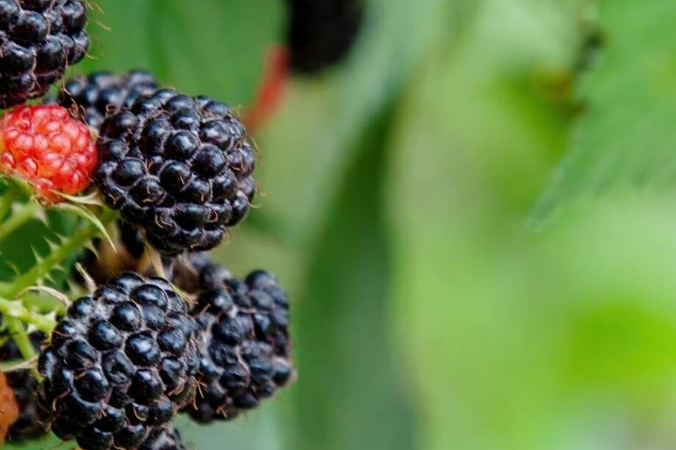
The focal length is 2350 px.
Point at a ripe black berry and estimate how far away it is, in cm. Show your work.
Pixel: (119, 364)
Edge pixels: (71, 439), (168, 283)
Size in the image = sqrt((168 - 71)^2 + (439 - 283)^2) = 184 px
True size: about 1.6 cm
Depth = focal length * true size / size in the image = 2350 * 1.6 / 184 = 20.4 cm
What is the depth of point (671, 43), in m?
0.281
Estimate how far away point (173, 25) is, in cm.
28.1
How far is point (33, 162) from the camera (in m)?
0.201
